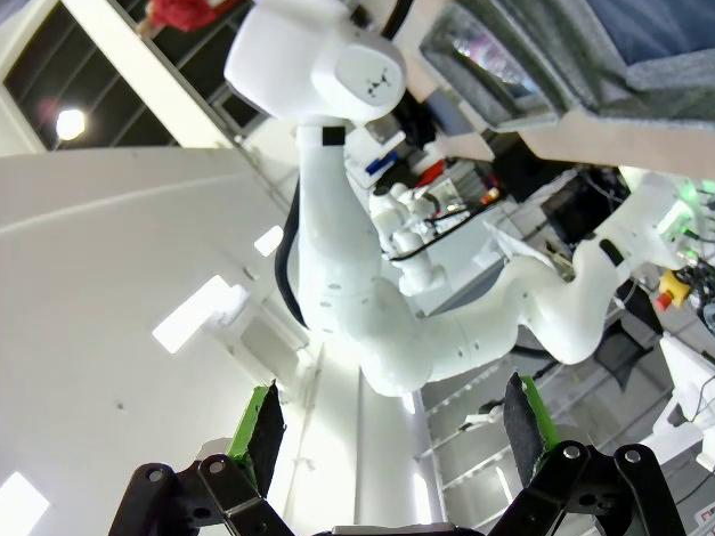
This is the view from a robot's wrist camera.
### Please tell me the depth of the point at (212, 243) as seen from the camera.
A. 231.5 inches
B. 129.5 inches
B

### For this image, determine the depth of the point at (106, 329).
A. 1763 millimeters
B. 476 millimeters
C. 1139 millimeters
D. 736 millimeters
A

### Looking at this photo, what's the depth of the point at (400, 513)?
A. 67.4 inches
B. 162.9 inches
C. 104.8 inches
C

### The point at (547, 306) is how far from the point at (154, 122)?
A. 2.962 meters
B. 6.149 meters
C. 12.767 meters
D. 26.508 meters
B

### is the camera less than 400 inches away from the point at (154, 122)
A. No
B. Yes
B

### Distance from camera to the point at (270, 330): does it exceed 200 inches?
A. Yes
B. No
B

